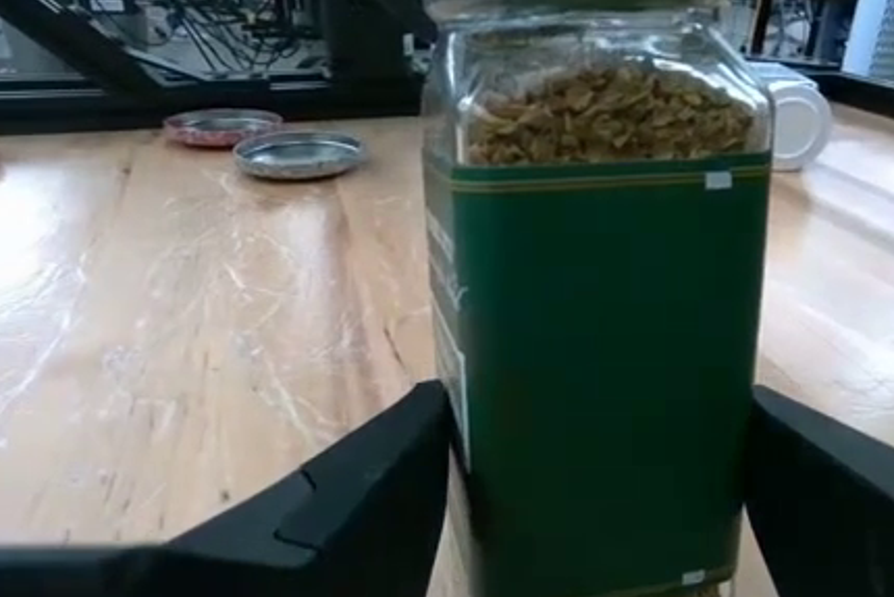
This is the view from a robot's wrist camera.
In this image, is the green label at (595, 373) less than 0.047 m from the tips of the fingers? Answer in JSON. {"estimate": true}
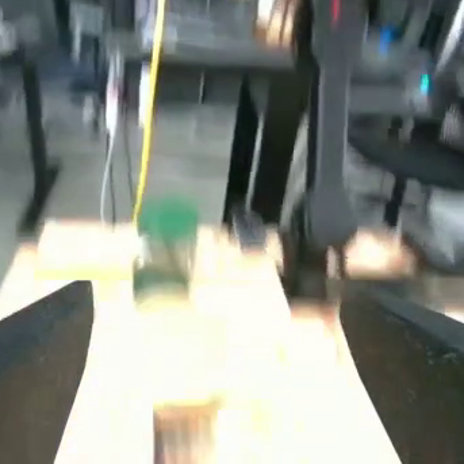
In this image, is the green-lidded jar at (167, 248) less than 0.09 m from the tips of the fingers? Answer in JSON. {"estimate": false}
